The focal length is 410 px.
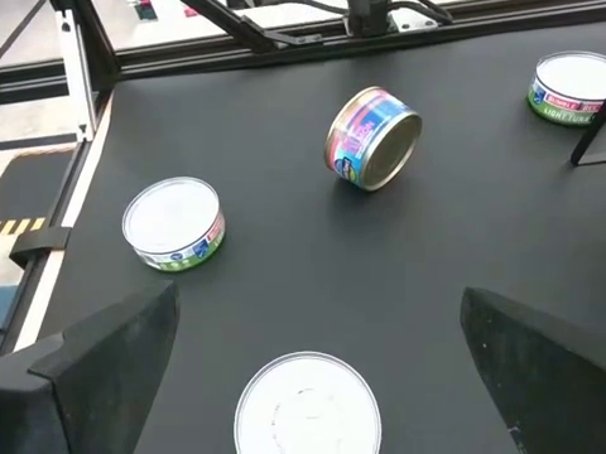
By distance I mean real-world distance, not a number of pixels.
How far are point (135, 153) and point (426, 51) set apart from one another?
1.241ft

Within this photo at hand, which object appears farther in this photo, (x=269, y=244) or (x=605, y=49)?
(x=605, y=49)

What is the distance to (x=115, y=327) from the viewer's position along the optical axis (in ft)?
0.24

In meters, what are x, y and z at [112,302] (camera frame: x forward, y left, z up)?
(0.337, 0.161, -0.064)

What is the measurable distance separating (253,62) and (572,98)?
365mm

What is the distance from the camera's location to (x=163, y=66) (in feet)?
1.79

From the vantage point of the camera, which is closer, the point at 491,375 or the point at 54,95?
the point at 491,375

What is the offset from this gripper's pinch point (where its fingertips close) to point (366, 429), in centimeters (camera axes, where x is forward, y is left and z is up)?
(12.3, -3.0, -9.6)

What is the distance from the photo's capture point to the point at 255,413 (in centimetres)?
24.1

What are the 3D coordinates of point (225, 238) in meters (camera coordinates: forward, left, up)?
(0.368, 0.071, -0.011)

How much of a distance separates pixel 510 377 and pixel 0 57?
10.973 ft

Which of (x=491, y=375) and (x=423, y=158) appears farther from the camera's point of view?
(x=423, y=158)

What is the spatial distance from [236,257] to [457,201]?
20.4 centimetres

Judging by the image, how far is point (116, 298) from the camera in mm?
339

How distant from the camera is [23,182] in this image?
1747 millimetres

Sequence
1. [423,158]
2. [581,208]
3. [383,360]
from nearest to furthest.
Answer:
[383,360]
[581,208]
[423,158]

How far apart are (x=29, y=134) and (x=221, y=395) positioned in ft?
7.36

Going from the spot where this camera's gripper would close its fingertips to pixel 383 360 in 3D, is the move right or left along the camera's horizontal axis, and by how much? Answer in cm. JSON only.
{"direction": "right", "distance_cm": 5.0}

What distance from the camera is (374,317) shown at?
310 millimetres

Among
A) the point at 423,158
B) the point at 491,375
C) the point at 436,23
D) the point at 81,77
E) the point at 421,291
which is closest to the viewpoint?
the point at 491,375

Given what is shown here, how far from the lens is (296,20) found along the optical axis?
61.2 centimetres

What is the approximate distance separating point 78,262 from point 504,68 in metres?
0.51

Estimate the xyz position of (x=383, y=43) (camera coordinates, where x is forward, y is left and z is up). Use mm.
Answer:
(535, -103, 238)

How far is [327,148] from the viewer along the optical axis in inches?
14.14

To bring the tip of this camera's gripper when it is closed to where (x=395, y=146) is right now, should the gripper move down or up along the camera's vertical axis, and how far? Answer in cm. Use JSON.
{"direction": "up", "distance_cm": 8.7}

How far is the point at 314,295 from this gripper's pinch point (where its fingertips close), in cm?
21.9

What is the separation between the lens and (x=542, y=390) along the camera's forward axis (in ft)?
0.26
